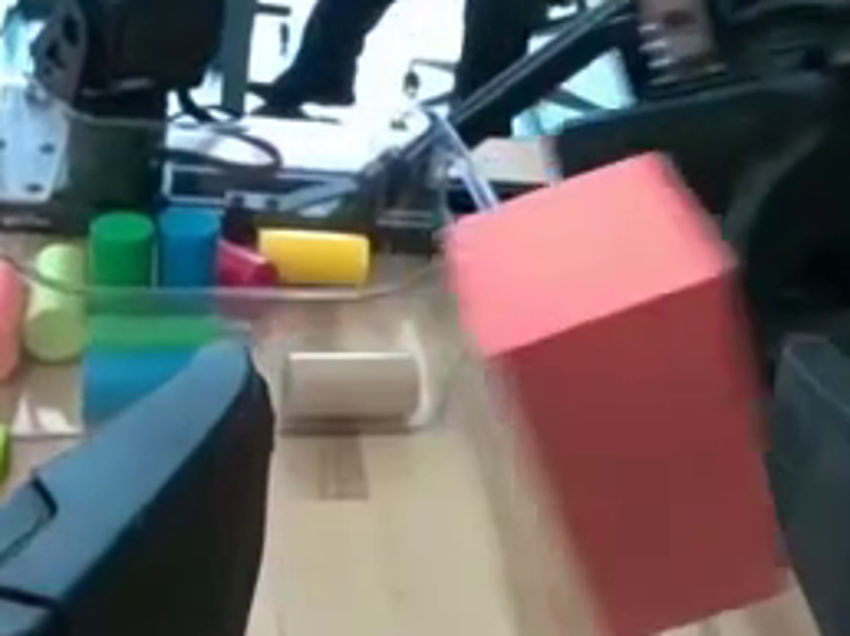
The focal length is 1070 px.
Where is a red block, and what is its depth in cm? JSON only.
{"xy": [591, 268], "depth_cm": 13.3}
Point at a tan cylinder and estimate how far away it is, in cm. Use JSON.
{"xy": [344, 387], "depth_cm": 49.7}
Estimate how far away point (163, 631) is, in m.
0.073
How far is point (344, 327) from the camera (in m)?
0.583
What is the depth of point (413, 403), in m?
0.509
